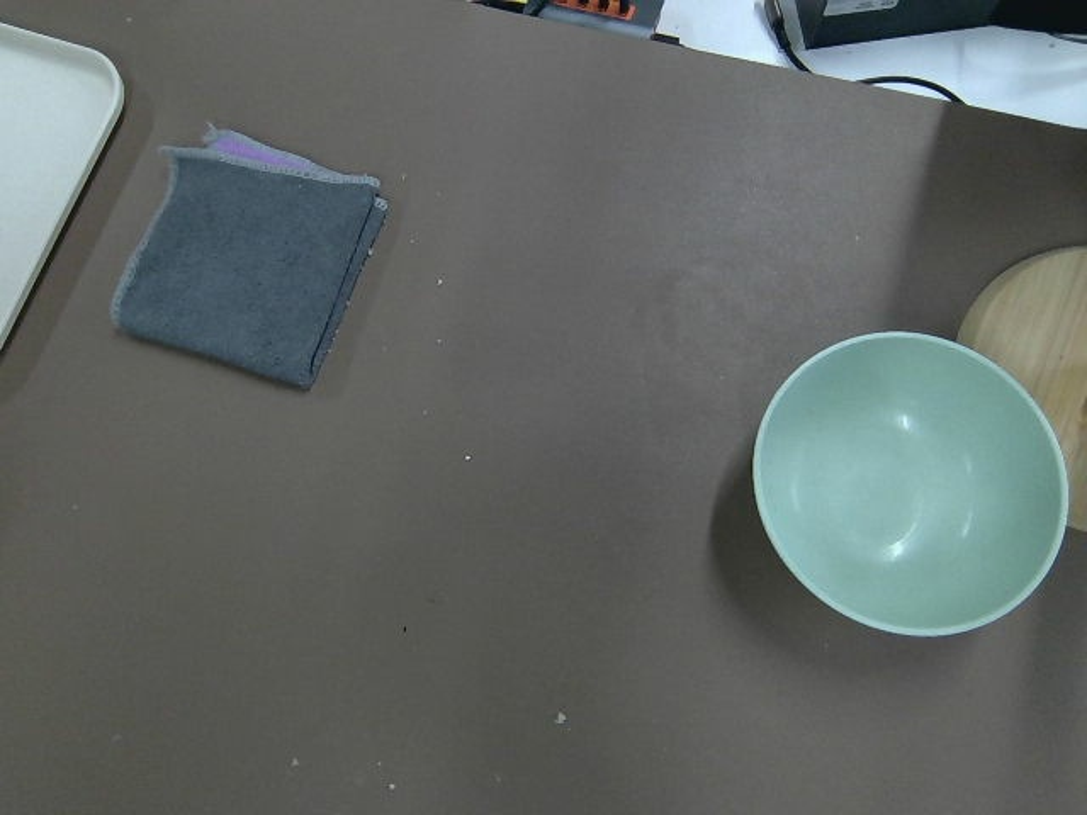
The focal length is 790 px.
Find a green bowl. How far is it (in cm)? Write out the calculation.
Location: (911, 484)
Edges: (911, 333), (911, 634)
Apparent size = 634 - 333 = 301 px
Real size ≈ 13.4 cm
Distance from the camera = focal length · real size / apparent size = 790 · 13.4 / 301 = 35.2 cm
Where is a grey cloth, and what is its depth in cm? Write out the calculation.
Location: (243, 270)
Edges: (152, 225), (352, 287)
Apparent size = √((352 - 152)² + (287 - 225)²) = 209 px
Real size ≈ 12.4 cm
Distance from the camera = focal length · real size / apparent size = 790 · 12.4 / 209 = 46.9 cm
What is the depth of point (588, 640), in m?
0.393
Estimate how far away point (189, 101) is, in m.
0.483
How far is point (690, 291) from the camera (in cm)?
43.3
